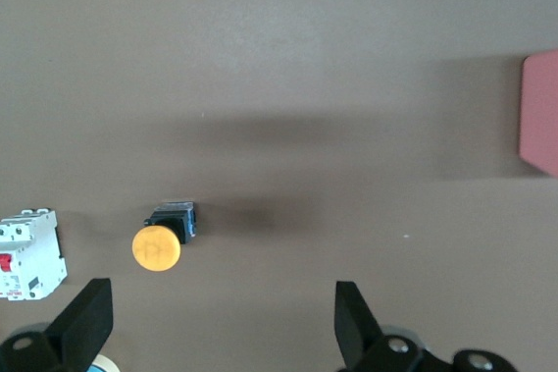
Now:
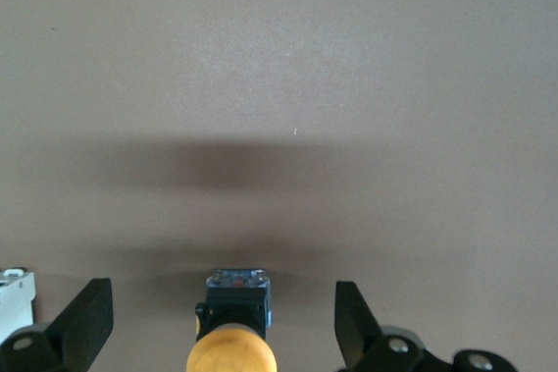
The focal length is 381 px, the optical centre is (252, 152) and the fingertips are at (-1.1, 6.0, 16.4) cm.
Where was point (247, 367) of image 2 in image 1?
[162, 244]
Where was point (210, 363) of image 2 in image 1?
[143, 243]
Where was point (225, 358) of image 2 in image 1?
[150, 239]
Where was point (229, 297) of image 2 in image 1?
[165, 216]
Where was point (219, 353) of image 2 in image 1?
[147, 237]
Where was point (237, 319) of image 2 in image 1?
[162, 224]
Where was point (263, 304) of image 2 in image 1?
[182, 218]
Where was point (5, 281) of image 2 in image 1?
[38, 214]
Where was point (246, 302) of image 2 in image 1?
[173, 217]
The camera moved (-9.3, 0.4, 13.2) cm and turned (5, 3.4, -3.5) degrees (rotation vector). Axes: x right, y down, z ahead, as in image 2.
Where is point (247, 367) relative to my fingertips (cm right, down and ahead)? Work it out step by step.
Same point in image 1: (162, 244)
Lens distortion: small
Corrected for the turn = (162, 244) rotated by (-5, -3.4, 3.5) degrees = (128, 275)
Disparity in x = 128 - 247 = -119 px
Pixels from centre = 128 - 252 = -124 px
Depth = (focal length * move right - pixels from centre * move ahead) / disparity = (381 * (-9.3) - (-124) * 13.2) / (-119) = (-3543.3 - (-1636.8)) / (-119) = -1906.5 / (-119) = 16.0 cm
Right of the camera = (x - centre x) * depth / focal length = (247 - 252) * 16.0 / 381 = -0.2 cm
Down from the camera = (y - centre y) * depth / focal length = (367 - 152) * 16.0 / 381 = 9.0 cm
Offset = (right, down, depth) - fingertips = (-0.2, 9.0, 16.0) - (-1.1, 6.0, 16.4) = (0.9, 3.0, -0.4) cm
Between the fingers? no
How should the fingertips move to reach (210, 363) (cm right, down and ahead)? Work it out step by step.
Same point in image 1: (143, 243)
Lens distortion: small
Corrected for the turn = (143, 243) rotated by (-5, -3.4, 3.5) degrees = (108, 273)
Disparity in x = 108 - 210 = -102 px
Pixels from centre = 108 - 252 = -144 px
Depth = (focal length * move right - pixels from centre * move ahead) / disparity = (381 * (-9.3) - (-144) * 13.2) / (-102) = (-3543.3 - (-1900.8)) / (-102) = -1642.5 / (-102) = 16.1 cm
Right of the camera = (x - centre x) * depth / focal length = (210 - 252) * 16.1 / 381 = -1.8 cm
Down from the camera = (y - centre y) * depth / focal length = (363 - 152) * 16.1 / 381 = 8.9 cm
Offset = (right, down, depth) - fingertips = (-1.8, 8.9, 16.1) - (-1.1, 6.0, 16.4) = (-0.7, 2.9, -0.3) cm
Between the fingers? no
